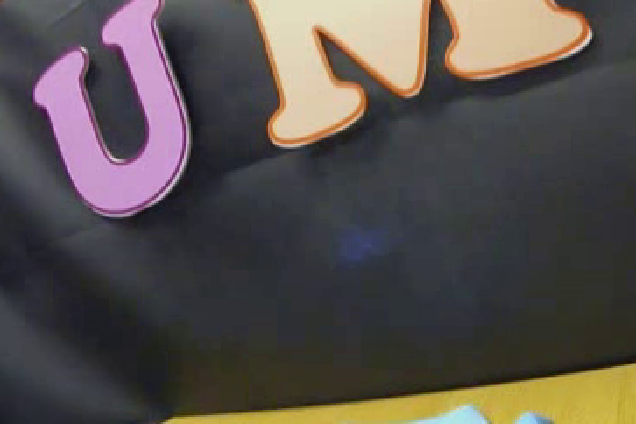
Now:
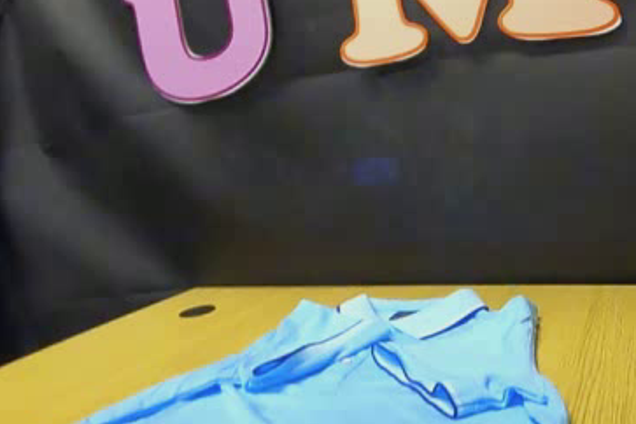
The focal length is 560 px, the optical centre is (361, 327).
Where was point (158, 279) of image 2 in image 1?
[132, 413]
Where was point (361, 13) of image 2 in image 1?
[284, 79]
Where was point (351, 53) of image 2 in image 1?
[281, 131]
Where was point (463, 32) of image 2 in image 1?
[406, 82]
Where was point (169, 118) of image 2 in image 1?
[103, 236]
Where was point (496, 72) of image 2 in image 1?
[455, 125]
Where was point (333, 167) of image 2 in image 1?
[290, 269]
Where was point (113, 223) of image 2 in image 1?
[73, 354]
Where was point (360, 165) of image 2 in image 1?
[319, 263]
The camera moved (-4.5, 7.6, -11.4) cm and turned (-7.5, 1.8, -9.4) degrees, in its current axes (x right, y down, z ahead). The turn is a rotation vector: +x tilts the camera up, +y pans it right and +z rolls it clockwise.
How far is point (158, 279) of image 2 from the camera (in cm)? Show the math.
Match in image 1: (132, 413)
Lens distortion: too large to triangulate
Estimated depth: about 94.0 cm
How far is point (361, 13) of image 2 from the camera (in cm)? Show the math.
Match in image 1: (284, 79)
Lens distortion: too large to triangulate
Estimated depth: about 64.1 cm
